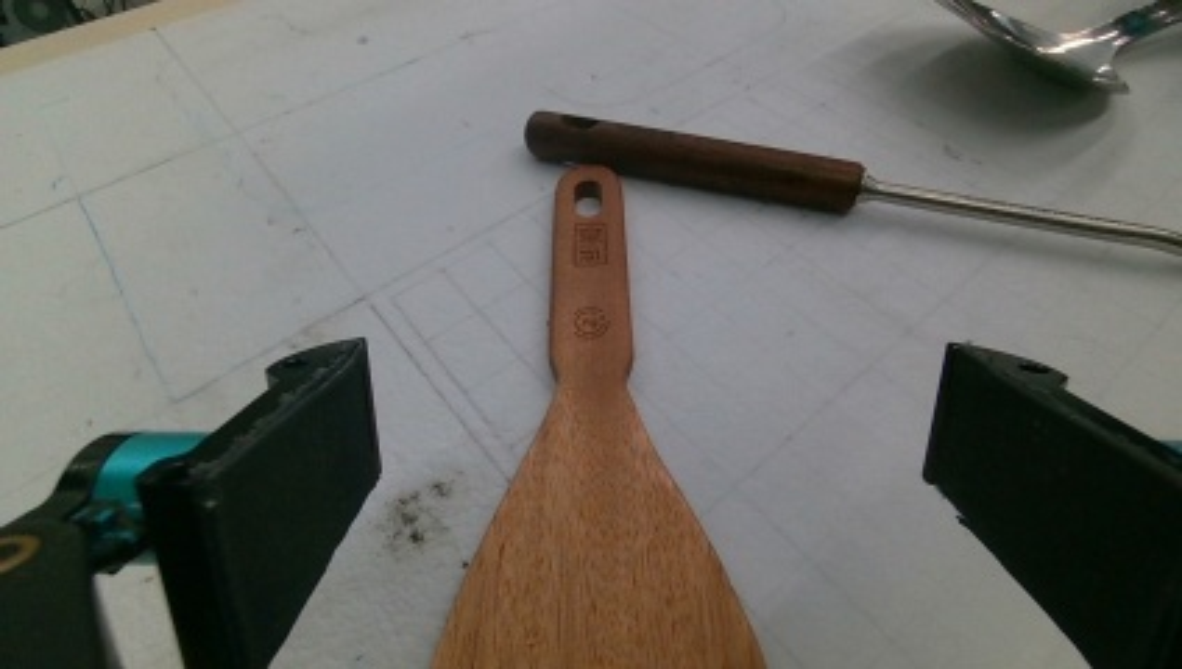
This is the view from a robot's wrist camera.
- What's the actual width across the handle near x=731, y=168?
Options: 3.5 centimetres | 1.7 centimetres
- 1.7 centimetres
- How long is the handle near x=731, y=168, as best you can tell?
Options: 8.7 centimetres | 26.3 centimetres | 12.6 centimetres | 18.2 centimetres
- 12.6 centimetres
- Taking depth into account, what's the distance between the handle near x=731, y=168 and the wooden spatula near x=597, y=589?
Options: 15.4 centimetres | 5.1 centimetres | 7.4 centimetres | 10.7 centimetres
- 15.4 centimetres
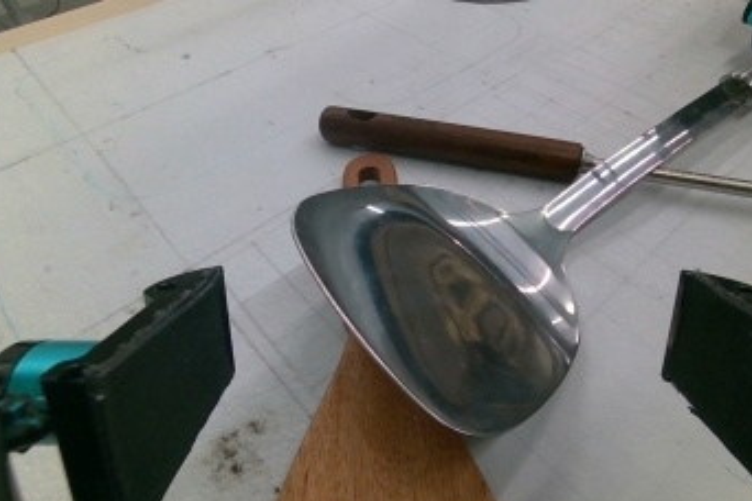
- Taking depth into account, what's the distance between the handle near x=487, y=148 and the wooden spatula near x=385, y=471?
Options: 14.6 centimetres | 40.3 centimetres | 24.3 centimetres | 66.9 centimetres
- 14.6 centimetres
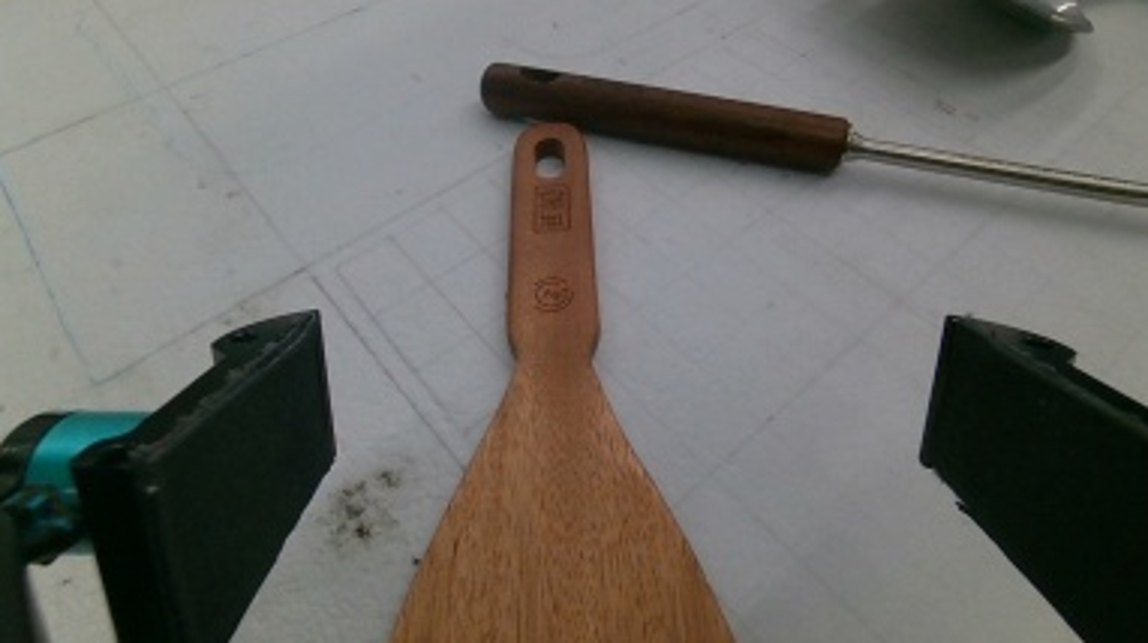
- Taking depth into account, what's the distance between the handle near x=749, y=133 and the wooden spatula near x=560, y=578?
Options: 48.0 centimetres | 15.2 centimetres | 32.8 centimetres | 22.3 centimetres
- 15.2 centimetres
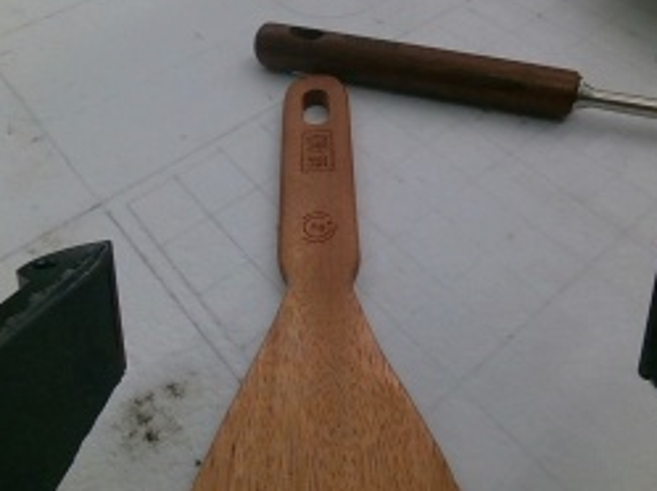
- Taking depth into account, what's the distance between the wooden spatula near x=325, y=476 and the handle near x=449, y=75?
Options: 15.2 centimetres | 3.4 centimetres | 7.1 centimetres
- 15.2 centimetres
